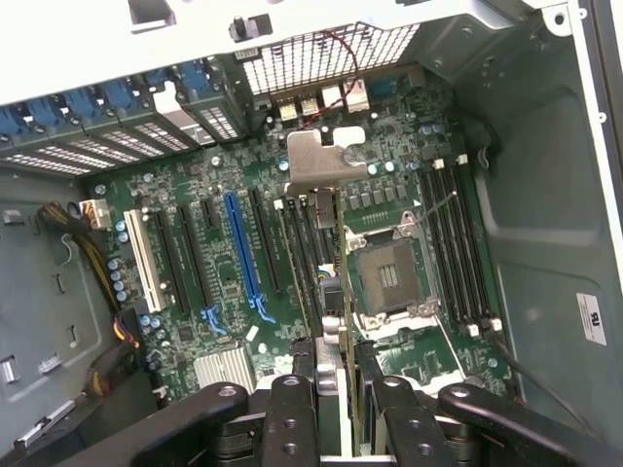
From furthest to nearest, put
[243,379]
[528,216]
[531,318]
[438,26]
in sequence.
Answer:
[243,379]
[531,318]
[528,216]
[438,26]

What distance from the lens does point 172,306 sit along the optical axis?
327mm

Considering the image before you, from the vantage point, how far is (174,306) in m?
0.33

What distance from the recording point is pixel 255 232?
325 millimetres

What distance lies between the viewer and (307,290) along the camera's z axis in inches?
12.87

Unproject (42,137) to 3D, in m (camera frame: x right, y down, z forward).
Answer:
(-0.151, -0.057, 0.213)

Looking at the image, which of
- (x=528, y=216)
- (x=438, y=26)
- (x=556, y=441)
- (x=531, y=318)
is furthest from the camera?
(x=531, y=318)

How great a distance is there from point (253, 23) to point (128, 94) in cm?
7.9

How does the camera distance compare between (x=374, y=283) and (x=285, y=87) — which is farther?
(x=374, y=283)

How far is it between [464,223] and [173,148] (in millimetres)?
250

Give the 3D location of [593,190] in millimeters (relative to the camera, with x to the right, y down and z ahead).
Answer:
(147, -25, 197)

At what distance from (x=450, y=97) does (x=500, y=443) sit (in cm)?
30.0

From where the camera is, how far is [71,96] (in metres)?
0.20

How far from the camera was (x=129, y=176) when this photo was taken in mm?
322

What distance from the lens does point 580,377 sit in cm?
25.1

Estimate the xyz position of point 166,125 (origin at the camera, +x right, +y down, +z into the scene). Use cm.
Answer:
(-9.2, -7.2, 24.4)

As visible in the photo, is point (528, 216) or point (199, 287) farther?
point (199, 287)

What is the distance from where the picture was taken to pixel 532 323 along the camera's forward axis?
0.29 m

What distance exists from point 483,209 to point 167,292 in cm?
28.0

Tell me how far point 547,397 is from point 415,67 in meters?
0.28

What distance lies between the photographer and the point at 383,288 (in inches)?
13.02

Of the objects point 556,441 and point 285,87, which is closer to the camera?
point 556,441

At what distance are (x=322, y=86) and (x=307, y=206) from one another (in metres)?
0.10
